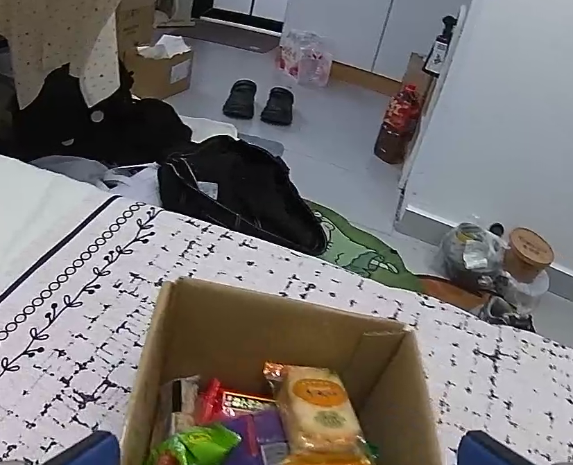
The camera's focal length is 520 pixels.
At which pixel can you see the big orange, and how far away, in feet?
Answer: can't see any big orange
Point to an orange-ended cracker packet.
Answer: (320,422)
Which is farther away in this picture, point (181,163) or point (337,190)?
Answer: point (337,190)
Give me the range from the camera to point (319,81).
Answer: ~7.7 feet
